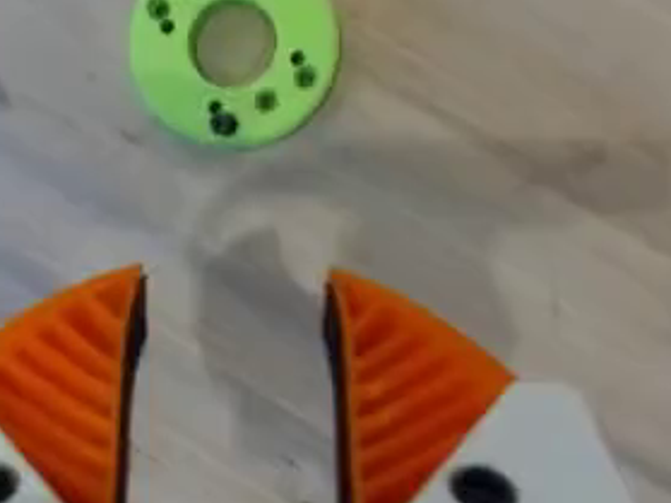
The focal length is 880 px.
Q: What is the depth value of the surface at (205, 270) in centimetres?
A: 39.8 cm
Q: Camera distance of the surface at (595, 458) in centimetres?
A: 12.5 cm
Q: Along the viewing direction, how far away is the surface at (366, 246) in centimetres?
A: 40.1 cm
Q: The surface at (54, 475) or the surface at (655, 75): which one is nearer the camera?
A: the surface at (54, 475)
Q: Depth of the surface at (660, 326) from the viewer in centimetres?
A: 41.2 cm
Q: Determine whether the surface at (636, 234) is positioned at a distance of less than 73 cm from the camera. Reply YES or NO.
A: YES
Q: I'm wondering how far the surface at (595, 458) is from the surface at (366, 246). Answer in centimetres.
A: 27.8 cm
